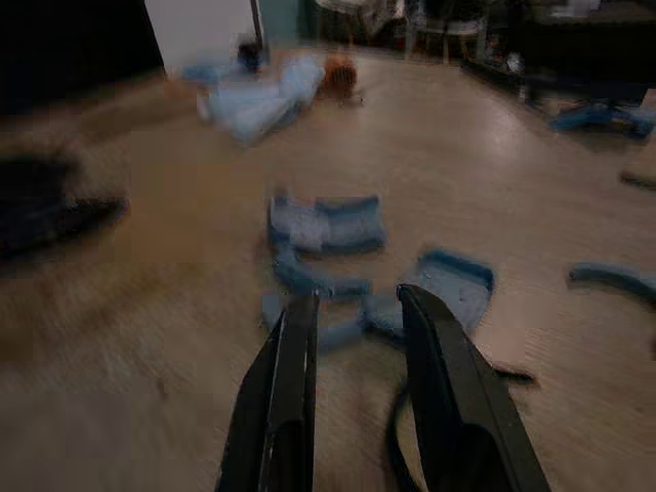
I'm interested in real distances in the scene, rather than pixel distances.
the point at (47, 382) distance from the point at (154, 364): 2.1 inches
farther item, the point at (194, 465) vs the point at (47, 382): The point at (47, 382)
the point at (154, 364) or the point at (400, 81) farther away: The point at (400, 81)
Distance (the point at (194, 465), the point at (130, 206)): 9.7 inches
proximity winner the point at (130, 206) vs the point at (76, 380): The point at (76, 380)
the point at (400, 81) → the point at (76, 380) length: 20.2 inches
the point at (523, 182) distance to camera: 13.3 inches
